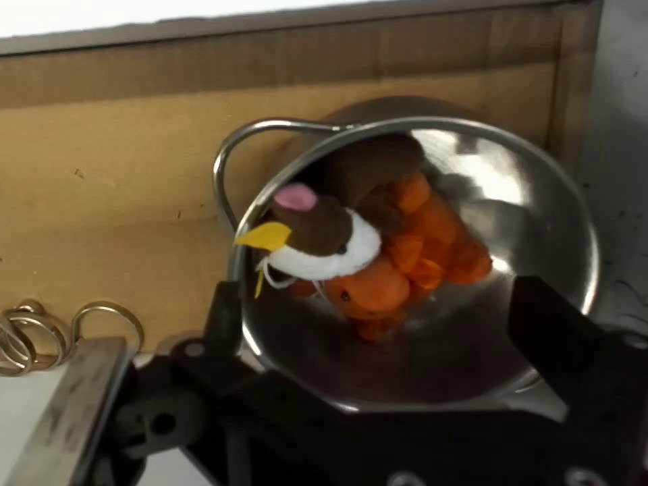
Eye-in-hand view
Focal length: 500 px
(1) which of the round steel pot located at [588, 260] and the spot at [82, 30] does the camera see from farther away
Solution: The round steel pot located at [588, 260].
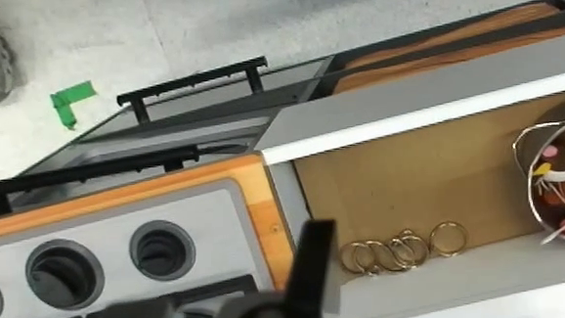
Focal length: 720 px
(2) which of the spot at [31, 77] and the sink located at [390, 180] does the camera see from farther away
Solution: The spot at [31, 77].
